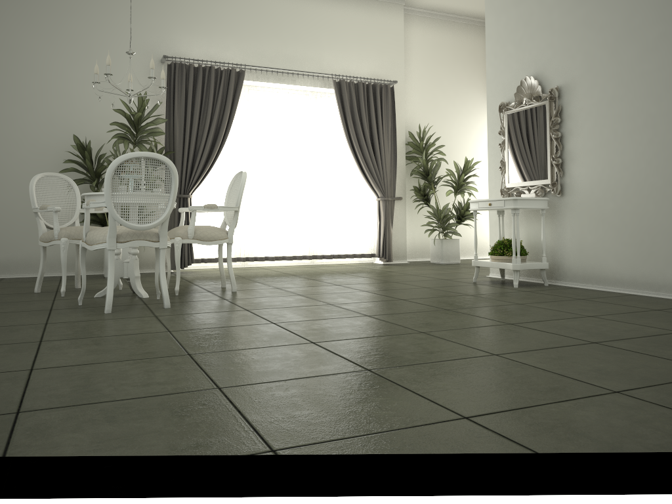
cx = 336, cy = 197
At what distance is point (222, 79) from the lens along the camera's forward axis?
735 cm

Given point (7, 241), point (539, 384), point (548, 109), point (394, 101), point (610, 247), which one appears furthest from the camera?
point (394, 101)

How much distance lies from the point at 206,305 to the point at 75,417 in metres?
2.42

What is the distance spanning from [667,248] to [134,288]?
13.6ft

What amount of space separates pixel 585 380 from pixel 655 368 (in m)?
0.38

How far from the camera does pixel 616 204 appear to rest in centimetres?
480

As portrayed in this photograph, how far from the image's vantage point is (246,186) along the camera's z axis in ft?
24.9

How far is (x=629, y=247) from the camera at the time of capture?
468 centimetres

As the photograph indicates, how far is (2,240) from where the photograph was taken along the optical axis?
21.3 ft

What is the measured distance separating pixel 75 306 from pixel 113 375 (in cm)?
214

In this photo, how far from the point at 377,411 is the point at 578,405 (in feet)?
2.07

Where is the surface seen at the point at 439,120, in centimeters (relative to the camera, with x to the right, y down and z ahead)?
(166, -124, 932)

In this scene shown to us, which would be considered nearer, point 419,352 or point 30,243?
point 419,352

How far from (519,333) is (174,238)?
290cm

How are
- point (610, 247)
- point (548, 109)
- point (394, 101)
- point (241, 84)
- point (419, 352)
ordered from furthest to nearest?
point (394, 101) > point (241, 84) > point (548, 109) > point (610, 247) > point (419, 352)

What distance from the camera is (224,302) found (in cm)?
429

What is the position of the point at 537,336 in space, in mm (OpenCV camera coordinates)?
(1013, 698, 2908)

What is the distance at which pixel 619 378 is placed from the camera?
2.11m

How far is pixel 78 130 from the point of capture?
6.87 m

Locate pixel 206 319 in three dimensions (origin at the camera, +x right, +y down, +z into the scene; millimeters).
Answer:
(-780, 738, 3486)

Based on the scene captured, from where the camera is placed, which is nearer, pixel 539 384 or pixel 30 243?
pixel 539 384

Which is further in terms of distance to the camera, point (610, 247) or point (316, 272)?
point (316, 272)

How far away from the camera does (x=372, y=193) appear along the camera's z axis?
27.2ft
